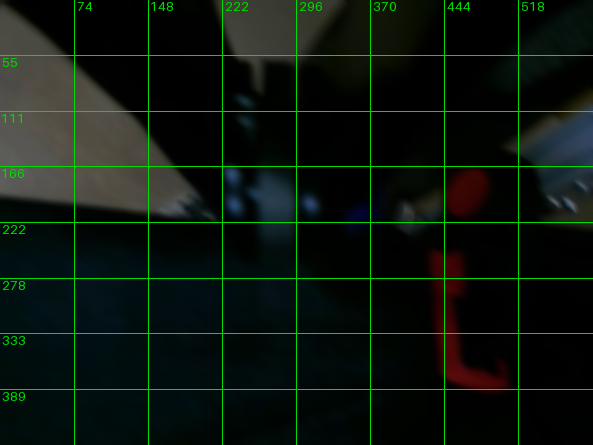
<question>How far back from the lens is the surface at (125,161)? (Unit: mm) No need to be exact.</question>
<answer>1012</answer>
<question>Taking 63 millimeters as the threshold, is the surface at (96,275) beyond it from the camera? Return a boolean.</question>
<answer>True</answer>
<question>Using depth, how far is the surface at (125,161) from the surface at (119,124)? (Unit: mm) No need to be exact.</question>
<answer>95</answer>
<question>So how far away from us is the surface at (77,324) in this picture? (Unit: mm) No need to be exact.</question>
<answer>119</answer>
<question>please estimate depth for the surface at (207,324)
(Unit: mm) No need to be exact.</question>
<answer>141</answer>
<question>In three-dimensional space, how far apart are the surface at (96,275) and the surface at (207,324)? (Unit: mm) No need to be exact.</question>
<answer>35</answer>
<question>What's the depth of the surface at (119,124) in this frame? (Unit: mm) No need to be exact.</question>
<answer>1041</answer>
